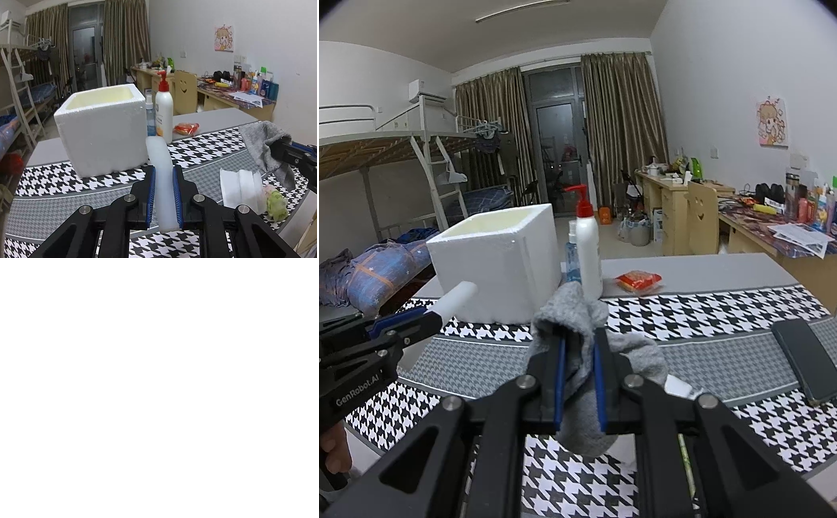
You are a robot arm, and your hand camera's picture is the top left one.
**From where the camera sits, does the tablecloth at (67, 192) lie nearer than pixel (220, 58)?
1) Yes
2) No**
1)

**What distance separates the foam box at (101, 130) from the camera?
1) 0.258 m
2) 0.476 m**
1)

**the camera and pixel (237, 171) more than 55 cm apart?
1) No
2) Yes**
1)

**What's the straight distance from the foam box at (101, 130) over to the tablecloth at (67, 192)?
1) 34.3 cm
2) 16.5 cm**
2)

